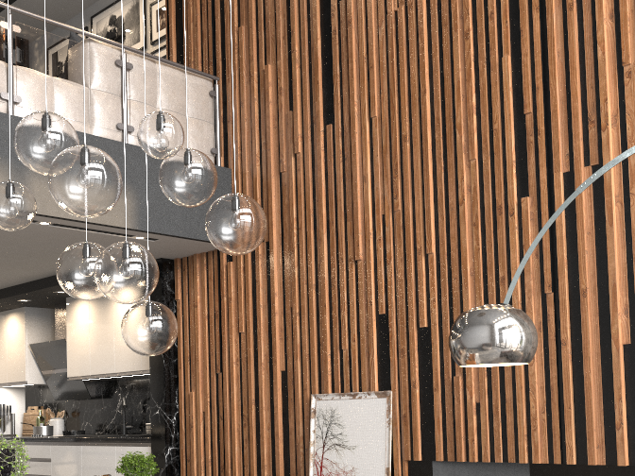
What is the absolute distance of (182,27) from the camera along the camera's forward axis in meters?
7.37

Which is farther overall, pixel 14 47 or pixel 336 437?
pixel 14 47

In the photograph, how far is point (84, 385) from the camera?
847 centimetres

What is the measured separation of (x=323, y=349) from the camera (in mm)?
5709

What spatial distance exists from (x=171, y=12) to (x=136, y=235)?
90.2 inches

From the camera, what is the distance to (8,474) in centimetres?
652

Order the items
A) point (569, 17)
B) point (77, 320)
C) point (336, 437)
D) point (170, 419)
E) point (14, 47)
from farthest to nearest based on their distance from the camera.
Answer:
point (14, 47), point (77, 320), point (170, 419), point (336, 437), point (569, 17)

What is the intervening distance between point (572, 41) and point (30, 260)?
15.0 ft

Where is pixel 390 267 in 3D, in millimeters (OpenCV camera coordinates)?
(477, 195, 5397)

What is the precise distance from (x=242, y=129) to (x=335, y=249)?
4.63 ft

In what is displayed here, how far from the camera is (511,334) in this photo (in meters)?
2.80

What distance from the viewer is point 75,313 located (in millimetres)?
8276

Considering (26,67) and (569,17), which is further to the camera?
(26,67)

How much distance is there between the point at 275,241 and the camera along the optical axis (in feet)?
20.4

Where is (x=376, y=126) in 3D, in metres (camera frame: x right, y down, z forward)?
(0.40, -0.73, 5.65)

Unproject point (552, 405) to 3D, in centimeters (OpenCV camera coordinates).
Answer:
(130, 92, 445)

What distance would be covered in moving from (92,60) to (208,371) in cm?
243

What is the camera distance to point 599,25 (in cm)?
457

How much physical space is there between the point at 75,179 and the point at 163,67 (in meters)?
3.94

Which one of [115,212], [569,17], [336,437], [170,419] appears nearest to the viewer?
[569,17]

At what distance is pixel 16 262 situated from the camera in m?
7.03

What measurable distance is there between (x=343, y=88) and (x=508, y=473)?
111 inches

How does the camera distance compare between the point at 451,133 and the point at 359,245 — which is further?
the point at 359,245
